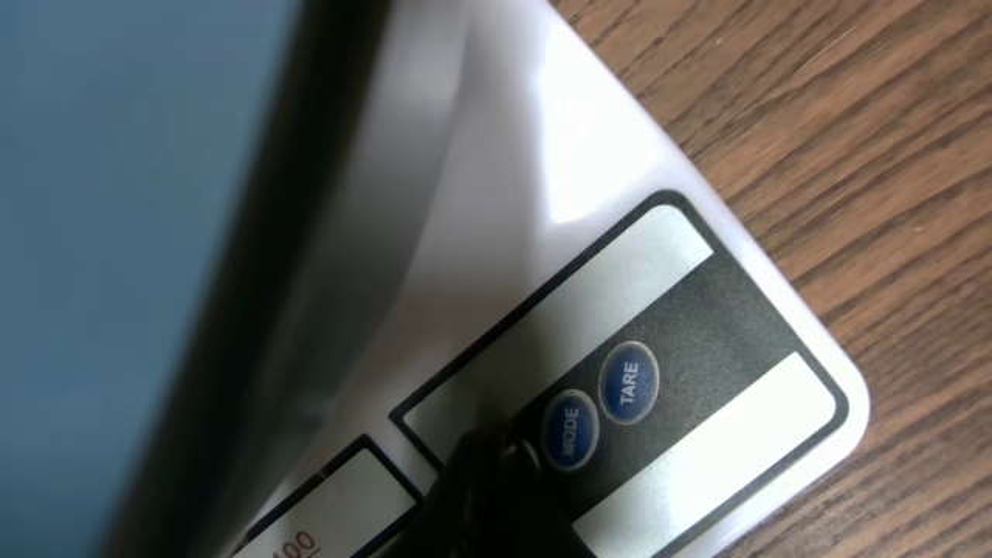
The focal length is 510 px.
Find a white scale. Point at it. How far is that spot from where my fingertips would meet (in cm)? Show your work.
Where the fingertips would meet: pixel (493, 458), depth ~ 9.5 cm
White scale: pixel (600, 320), depth ~ 9.3 cm
Ahead = object depth - fingertip depth = 9.3 - 9.5 = -0.2 cm
Right of the fingertips ~ 2.0 cm
Down from the fingertips ~ -2.6 cm
Distance = sqrt(ahead**2 + right**2 + down**2) = sqrt((-0.2)**2 + 2.0**2 + (-2.6)**2) = 3.3 cm
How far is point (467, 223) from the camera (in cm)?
9.4
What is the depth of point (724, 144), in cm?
10.9
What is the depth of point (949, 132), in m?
0.103
